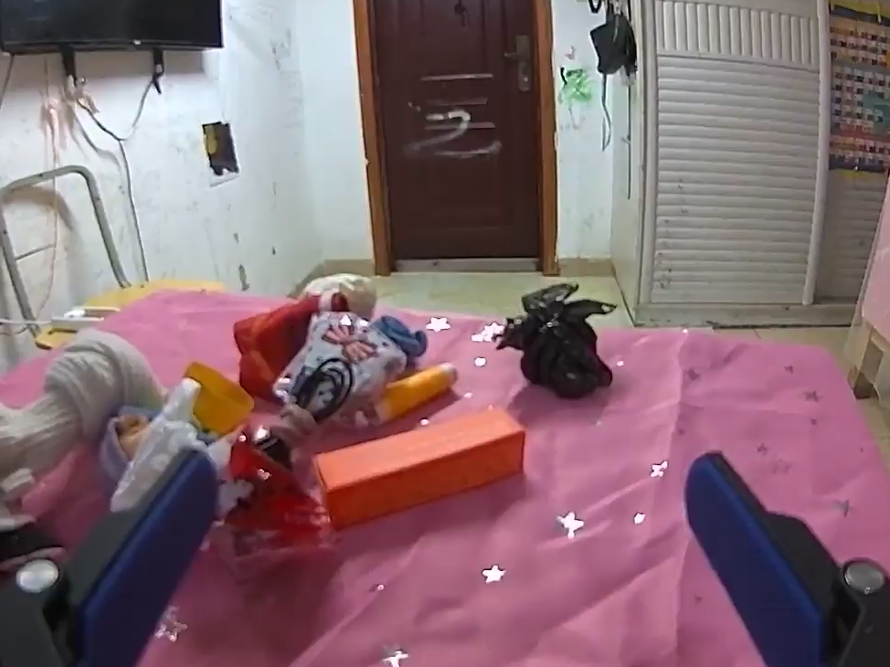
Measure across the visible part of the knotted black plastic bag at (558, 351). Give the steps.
Real span ≈ 5.9 cm
Endpoints: (539, 387), (587, 298)
Span in the image = √((587 − 539)² + (387 − 298)²) = 101 px
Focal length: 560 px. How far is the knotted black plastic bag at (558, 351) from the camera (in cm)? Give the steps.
Distance = focal length × real span / span in the image = 560 × 5.9 / 101 = 32.7 cm
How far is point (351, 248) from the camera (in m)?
2.832
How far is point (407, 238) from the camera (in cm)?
281.6
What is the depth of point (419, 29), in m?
2.437
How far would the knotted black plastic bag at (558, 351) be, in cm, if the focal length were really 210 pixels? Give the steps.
Distance = focal length × real span / span in the image = 210 × 5.9 / 101 = 12.3 cm
